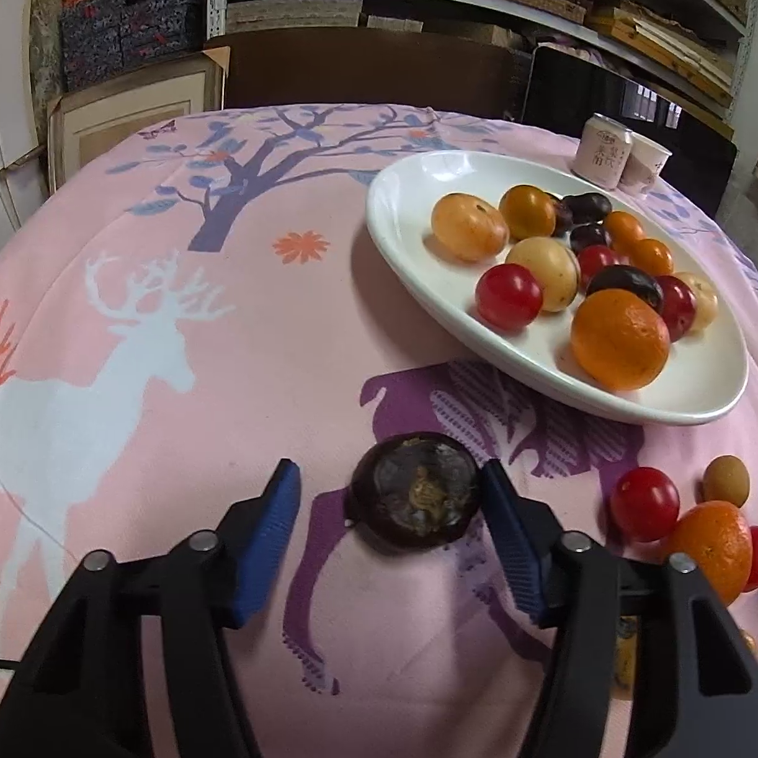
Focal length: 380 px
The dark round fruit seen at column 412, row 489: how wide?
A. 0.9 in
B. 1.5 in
B
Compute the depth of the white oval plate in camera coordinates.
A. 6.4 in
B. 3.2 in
A
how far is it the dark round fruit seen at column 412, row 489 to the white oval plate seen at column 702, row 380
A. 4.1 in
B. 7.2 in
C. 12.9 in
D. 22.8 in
B
